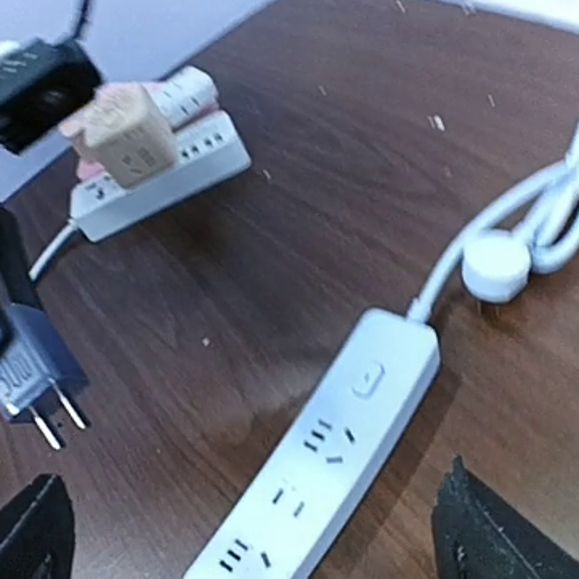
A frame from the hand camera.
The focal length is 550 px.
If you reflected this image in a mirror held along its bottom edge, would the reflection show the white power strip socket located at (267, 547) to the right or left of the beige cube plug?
right
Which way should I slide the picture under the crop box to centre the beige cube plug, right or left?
right
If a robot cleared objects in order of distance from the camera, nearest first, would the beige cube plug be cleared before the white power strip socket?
no
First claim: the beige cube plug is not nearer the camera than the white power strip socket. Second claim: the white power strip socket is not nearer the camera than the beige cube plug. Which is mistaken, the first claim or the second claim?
the second claim
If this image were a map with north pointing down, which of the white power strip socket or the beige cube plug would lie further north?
the white power strip socket
